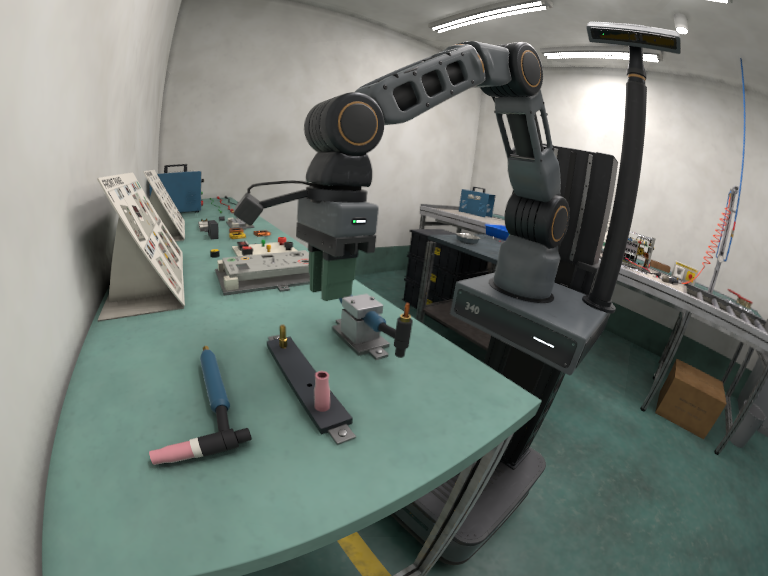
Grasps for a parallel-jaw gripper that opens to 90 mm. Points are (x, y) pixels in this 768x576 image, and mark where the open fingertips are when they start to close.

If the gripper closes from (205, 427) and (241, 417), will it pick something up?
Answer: Yes

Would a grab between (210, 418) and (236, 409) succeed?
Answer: Yes

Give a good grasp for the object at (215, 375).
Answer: [[200, 402], [234, 393]]

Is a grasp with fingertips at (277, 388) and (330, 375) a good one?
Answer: Yes

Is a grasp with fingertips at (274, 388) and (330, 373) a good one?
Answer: Yes

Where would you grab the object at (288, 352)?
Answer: [[278, 391], [331, 377]]

